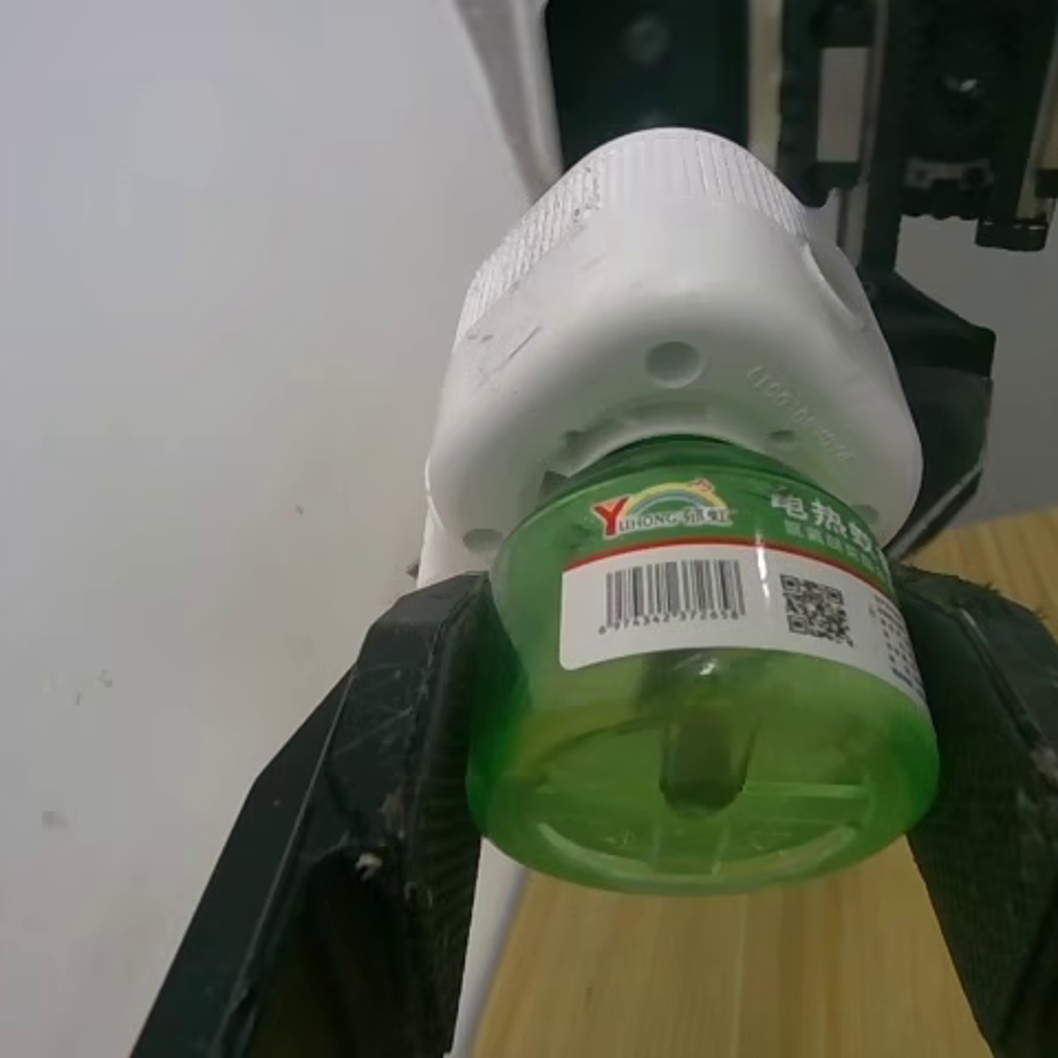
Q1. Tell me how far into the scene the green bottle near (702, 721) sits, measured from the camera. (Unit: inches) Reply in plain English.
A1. The green bottle near (702, 721) is at a depth of 2.7 inches.

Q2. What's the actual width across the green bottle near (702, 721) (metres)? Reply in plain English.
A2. The green bottle near (702, 721) has a width of 0.037 metres.

